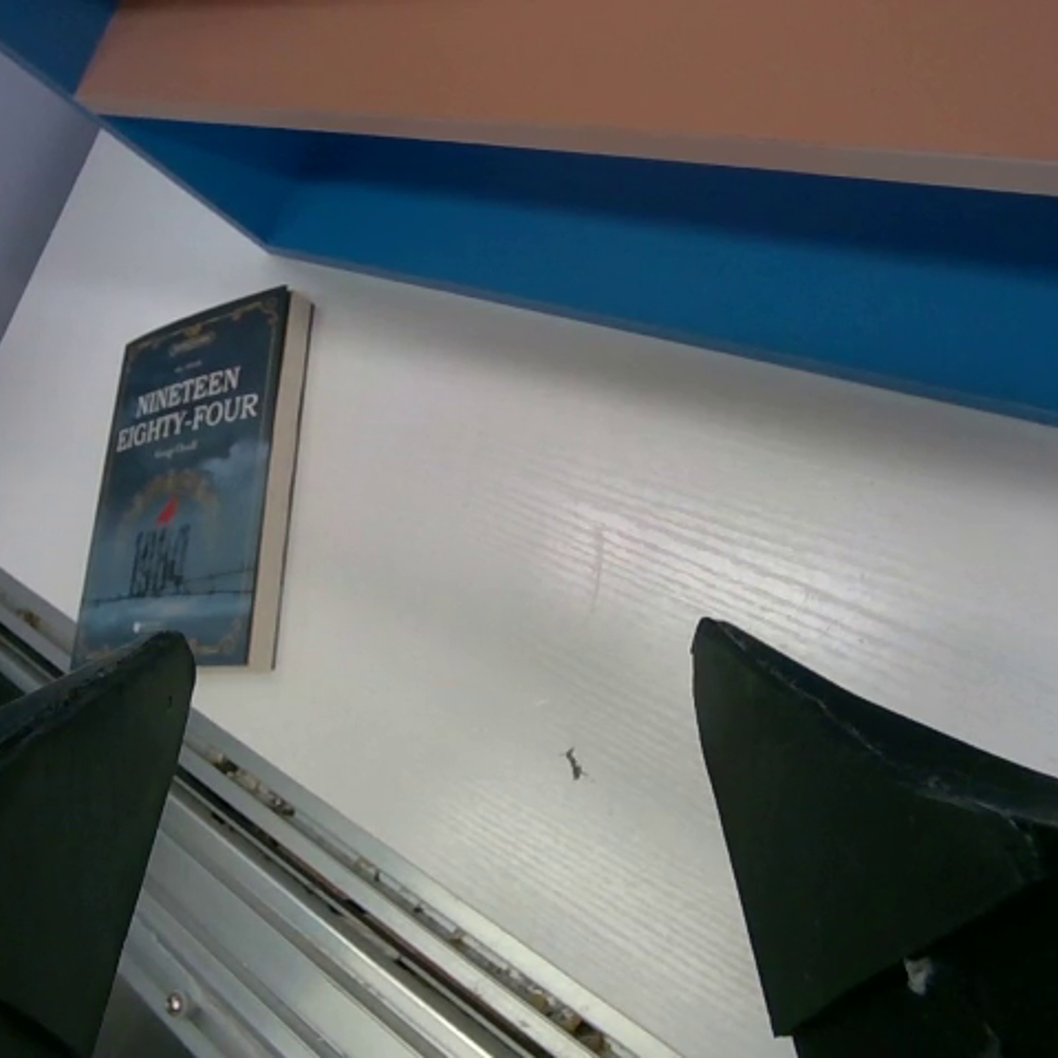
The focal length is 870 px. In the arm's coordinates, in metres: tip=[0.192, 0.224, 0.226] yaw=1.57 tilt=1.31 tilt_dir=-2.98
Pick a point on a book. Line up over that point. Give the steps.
Book: at (203, 441)
Where the gripper would land: (752, 771)
Offset right in the image: about -0.262 m
Offset up in the image: about 0.191 m
Image right, in the arm's axes = (cos(yaw), sin(yaw)) = (cos(1.57), sin(1.57)) = (0.001, 1.000)
Image up, in the arm's axes = (-sin(yaw), cos(yaw)) = (-1.000, 0.001)
Move = offset right * image right + offset up * image up = -0.262 * (0.001, 1.000) + 0.191 * (-1.000, 0.001) = (-0.191, -0.262) m
New position = tip + move = (0.192, 0.224) + (-0.191, -0.262) = (0.001, -0.038) m
Distance to move = sqrt((-0.191)^2 + (-0.262)^2) = 0.324 m
Already lined up (within 0.02 m)? 0.324 >= 0.02, so no
